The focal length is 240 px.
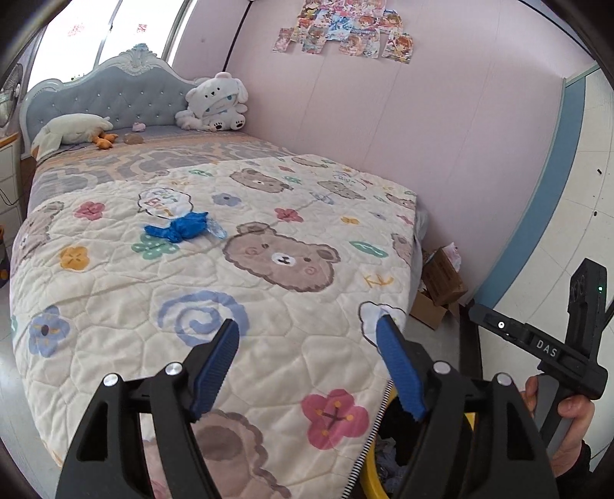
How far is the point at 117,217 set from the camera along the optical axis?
38.4cm

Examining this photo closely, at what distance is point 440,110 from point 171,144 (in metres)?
1.754

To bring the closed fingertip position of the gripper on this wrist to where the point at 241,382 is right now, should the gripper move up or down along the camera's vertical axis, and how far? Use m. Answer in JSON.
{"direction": "down", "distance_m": 0.098}

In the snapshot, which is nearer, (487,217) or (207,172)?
(207,172)

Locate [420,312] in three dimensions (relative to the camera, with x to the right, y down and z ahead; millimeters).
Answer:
(721, 326, 1354)

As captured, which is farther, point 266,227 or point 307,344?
point 266,227

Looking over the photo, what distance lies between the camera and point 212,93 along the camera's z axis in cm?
156.0

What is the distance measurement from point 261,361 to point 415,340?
121.7 cm

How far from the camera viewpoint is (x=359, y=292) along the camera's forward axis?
1.453 ft

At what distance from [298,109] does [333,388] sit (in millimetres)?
2002

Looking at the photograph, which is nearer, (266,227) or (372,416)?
(372,416)

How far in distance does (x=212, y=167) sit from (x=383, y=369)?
0.882 meters

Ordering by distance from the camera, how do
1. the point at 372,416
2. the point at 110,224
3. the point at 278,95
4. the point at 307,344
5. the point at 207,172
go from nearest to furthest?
the point at 372,416 < the point at 307,344 < the point at 110,224 < the point at 207,172 < the point at 278,95

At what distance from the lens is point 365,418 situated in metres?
0.235

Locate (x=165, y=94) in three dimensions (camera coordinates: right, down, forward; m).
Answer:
(-1.246, -1.466, 1.395)

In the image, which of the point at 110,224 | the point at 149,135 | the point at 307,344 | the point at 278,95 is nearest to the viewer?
the point at 307,344

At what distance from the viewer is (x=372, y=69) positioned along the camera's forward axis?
1.260 metres

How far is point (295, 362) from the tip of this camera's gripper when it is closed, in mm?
173

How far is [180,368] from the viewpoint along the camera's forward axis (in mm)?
73

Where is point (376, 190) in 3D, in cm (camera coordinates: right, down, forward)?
(41.1, -42.1, 132.1)

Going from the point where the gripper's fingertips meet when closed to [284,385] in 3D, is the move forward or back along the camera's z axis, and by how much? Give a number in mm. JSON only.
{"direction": "forward", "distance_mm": 114}

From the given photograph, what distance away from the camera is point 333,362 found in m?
0.294

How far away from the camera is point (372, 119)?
1.437 m

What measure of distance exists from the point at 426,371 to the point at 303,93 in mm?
2081

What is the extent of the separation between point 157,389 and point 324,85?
6.644 ft

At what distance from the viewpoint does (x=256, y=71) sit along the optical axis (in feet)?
5.518

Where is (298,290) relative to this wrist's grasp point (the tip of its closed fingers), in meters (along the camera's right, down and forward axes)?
(-0.015, 0.014, 0.263)
